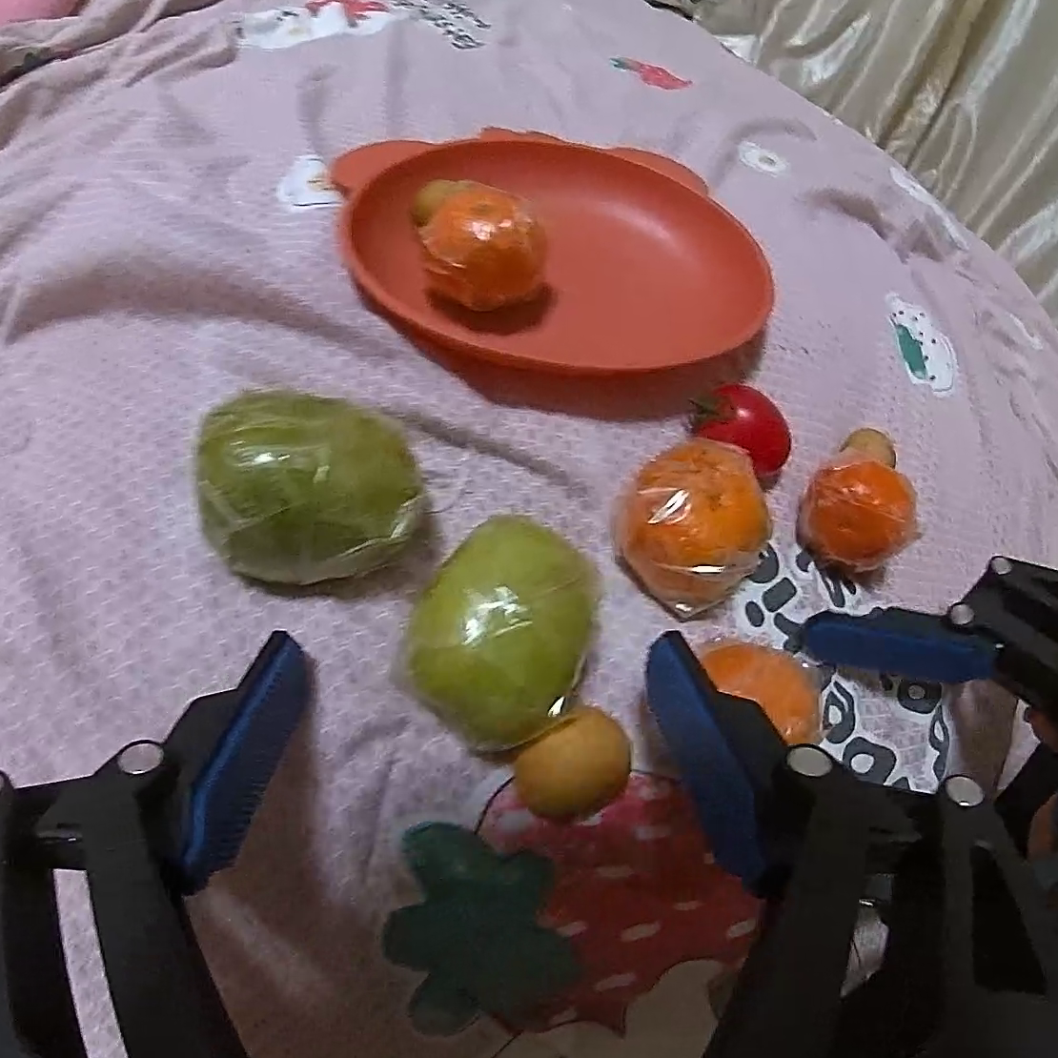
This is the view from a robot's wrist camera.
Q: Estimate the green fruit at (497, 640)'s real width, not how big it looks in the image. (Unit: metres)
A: Approximately 0.035 m.
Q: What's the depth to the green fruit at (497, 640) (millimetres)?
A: Roughly 109 mm.
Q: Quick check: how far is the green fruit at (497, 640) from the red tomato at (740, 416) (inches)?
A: Estimated: 4.2 in.
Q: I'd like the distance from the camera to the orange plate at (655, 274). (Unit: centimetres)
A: The camera is 21.2 cm from the orange plate at (655, 274).
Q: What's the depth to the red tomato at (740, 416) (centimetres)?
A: It's about 16.2 cm away.
